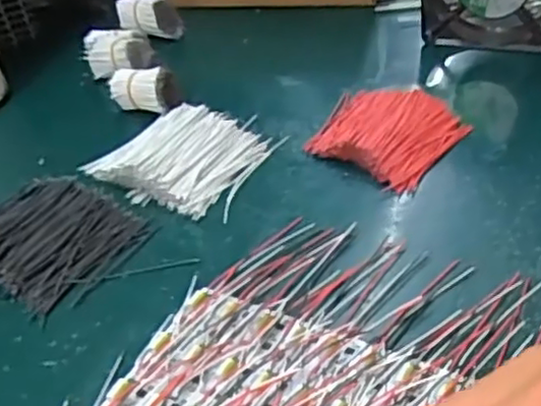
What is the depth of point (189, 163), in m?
0.495
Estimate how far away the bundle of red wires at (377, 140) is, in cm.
51.3
